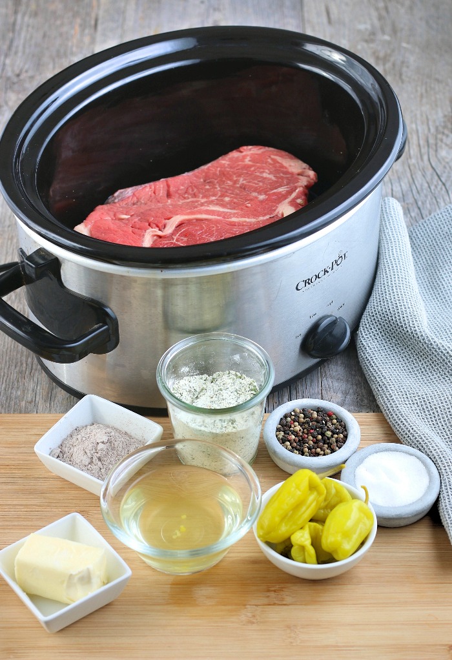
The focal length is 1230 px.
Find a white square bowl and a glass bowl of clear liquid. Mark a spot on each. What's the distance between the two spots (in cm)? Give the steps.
White square bowl: at (86, 418), depth ~ 97.4 cm
Glass bowl of clear liquid: at (181, 504), depth ~ 90.2 cm
Difference in the image plane ~ 9.7 cm
Depth difference = 97.4 - 90.2 = 7.2 cm
Straight-line distance = sqrt(difference in the image plane**2 + depth difference**2) = sqrt(9.7**2 + 7.2**2) = 12.1 cm
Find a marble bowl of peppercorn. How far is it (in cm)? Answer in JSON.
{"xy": [310, 436], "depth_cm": 94.7}
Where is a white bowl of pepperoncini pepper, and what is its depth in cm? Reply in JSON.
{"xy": [314, 526], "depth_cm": 86.1}
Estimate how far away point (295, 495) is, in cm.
85.5
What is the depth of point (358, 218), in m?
0.98
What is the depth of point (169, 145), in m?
1.17
